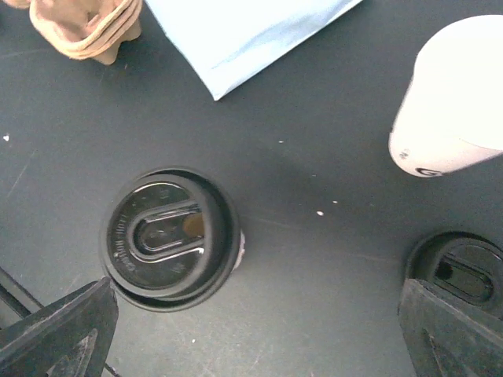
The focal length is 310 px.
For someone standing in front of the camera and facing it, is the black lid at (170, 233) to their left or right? Right.
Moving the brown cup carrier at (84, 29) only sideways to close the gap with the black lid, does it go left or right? Right.
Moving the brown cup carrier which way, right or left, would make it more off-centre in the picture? Left.
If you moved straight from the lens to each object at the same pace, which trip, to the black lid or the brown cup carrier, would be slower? The brown cup carrier.
